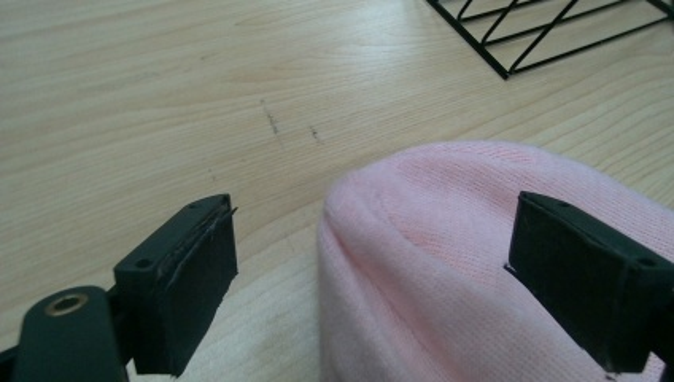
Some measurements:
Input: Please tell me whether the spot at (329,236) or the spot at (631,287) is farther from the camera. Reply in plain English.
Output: My answer is the spot at (329,236).
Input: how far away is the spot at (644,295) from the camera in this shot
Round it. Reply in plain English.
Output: It's 6 centimeters away.
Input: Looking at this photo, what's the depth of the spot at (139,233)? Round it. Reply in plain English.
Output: The depth is 17 centimeters.
